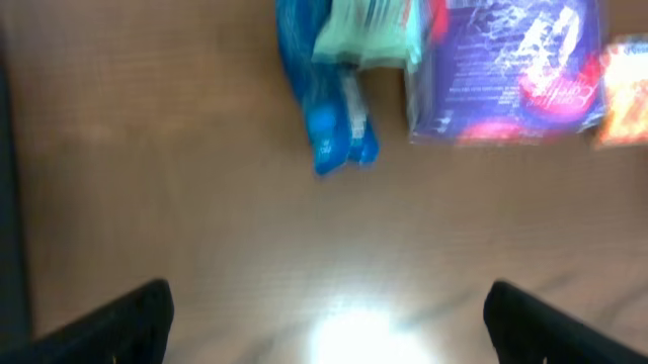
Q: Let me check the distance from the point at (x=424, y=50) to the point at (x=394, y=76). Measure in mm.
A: 49
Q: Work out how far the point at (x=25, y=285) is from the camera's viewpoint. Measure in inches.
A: 11.1
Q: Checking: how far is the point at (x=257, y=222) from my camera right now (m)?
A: 0.280
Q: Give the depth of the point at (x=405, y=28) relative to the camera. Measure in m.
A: 0.230
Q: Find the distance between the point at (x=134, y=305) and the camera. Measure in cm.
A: 8.1
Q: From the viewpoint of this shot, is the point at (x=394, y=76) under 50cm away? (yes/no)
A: Yes
